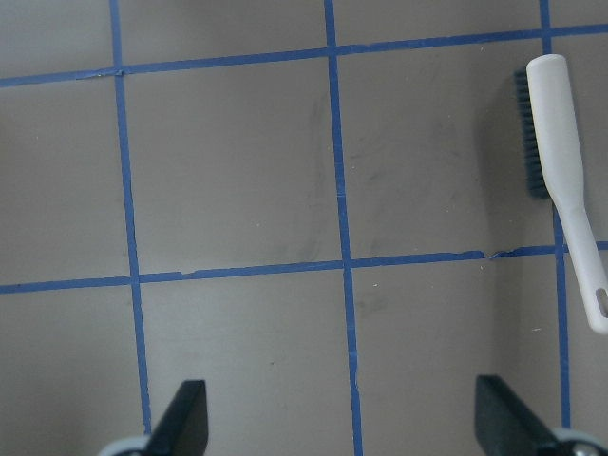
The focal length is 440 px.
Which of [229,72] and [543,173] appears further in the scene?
[229,72]

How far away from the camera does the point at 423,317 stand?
50.0cm

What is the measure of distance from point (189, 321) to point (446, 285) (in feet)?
0.979

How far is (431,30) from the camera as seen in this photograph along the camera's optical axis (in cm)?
48.5

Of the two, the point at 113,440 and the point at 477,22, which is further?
the point at 113,440

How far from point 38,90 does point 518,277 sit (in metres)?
0.588

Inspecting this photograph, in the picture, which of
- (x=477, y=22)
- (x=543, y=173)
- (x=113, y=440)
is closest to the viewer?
(x=543, y=173)

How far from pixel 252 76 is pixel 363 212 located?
0.198m

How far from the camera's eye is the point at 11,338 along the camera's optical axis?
1.702ft

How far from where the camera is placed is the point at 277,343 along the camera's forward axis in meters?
0.507

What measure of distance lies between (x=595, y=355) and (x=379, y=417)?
254mm

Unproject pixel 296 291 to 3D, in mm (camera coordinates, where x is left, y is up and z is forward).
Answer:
(15, -76, 504)

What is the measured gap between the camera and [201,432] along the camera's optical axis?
13.7 cm

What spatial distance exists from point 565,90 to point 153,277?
1.584ft

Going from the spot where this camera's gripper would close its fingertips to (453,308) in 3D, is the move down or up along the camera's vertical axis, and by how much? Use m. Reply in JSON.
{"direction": "down", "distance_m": 0.034}

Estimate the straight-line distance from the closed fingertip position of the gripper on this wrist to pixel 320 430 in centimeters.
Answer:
39.3

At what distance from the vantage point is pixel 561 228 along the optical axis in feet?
1.603

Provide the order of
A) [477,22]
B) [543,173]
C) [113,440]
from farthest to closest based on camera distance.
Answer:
[113,440]
[477,22]
[543,173]

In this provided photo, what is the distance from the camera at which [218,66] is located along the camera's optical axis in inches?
19.48

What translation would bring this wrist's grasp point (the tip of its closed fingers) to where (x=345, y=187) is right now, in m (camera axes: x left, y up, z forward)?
(-0.029, 0.103, 0.337)

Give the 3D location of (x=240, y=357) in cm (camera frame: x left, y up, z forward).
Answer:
(8.0, -15.4, 51.0)

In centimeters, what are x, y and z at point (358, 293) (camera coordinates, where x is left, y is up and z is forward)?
(-5.6, -7.7, 50.1)

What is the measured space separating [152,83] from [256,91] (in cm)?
12.0

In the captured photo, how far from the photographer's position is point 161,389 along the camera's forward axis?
1.689 feet

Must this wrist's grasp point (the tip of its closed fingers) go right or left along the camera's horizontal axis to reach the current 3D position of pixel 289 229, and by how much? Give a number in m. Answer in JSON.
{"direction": "left", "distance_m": 0.034}

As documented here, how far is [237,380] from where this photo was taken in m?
0.511

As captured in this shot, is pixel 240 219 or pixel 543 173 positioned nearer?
pixel 543 173
